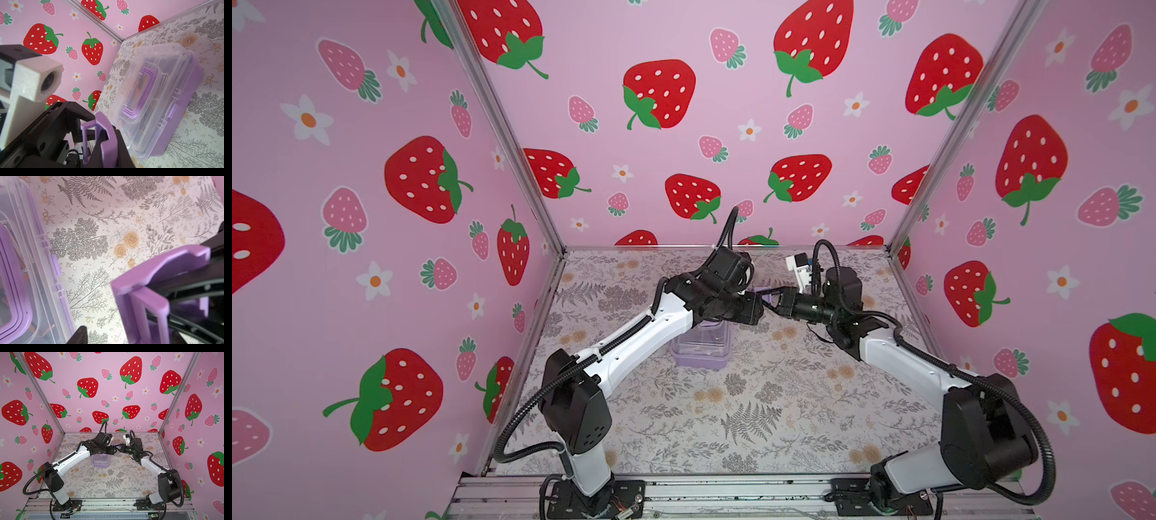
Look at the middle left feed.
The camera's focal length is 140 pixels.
Question: Estimate the depth separation of pixel <200, 190> relative to the purple handle at <14, 273>. No need to be exact.
Answer: Around 26 cm

Question: Camera-to-pixel <150, 198> range? No need to be exact.
Answer: Around 37 cm

Question: Does pixel <52, 241> appear deeper in the image than pixel <118, 189>? Yes or no?
Answer: No

Question: Can you tell how far pixel <120, 339> is from the camera? No need to be exact.
Answer: Around 31 cm

